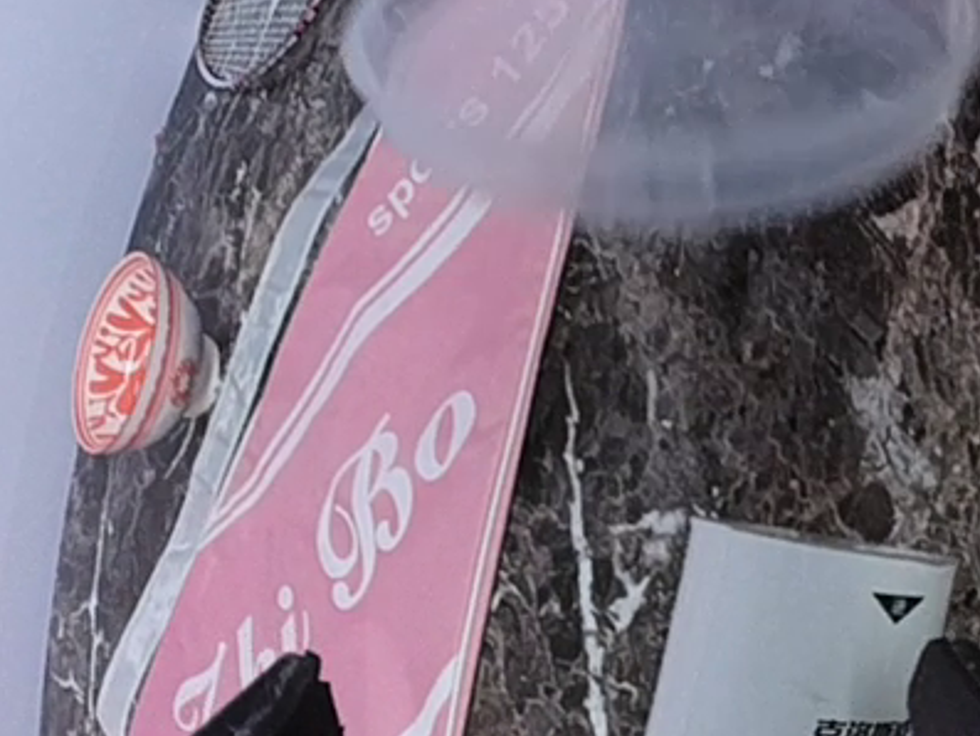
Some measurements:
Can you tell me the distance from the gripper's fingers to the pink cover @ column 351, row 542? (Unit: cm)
About 25.5 cm straight-line.
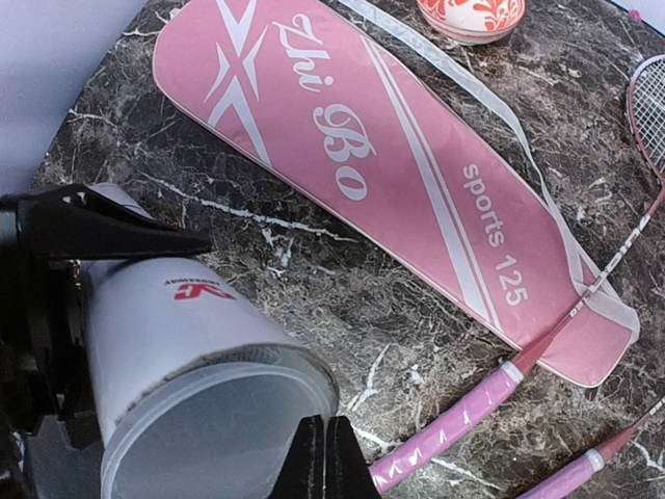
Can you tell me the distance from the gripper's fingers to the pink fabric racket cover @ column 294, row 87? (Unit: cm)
About 34.9 cm straight-line.
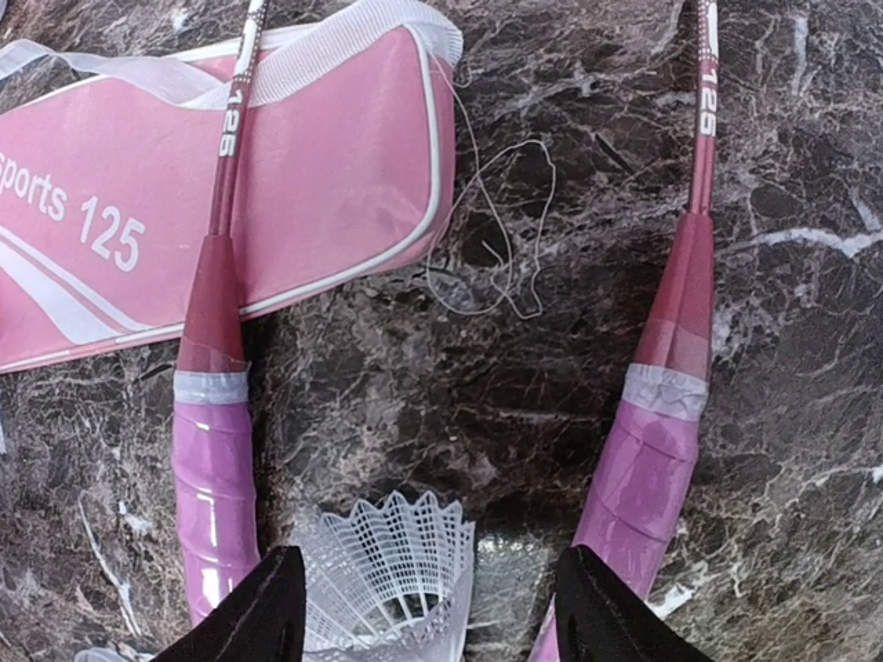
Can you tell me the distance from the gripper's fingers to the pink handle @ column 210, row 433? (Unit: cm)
About 7.5 cm straight-line.
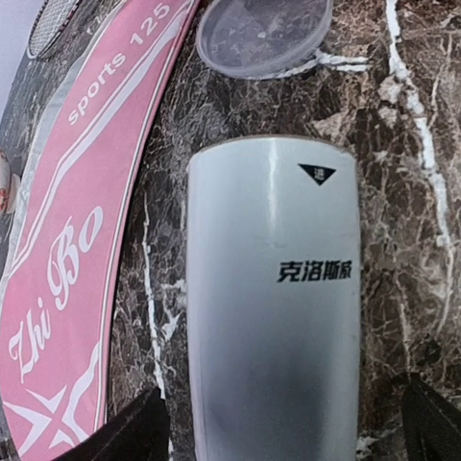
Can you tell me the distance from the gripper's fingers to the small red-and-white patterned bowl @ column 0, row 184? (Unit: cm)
About 36.7 cm straight-line.
